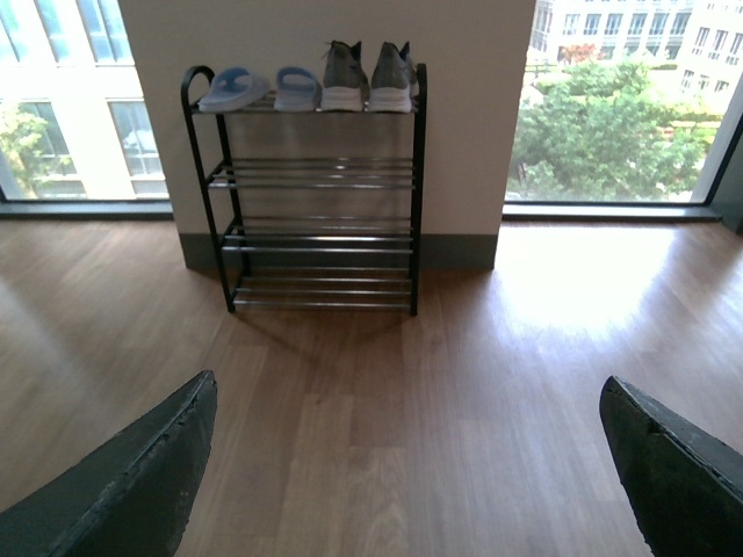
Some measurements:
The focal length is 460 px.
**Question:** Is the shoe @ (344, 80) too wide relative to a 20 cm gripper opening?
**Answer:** no

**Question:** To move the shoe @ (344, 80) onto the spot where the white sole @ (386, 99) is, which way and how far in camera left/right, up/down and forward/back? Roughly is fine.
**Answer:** 9 cm to the right, then 3 cm down, then 2 cm forward

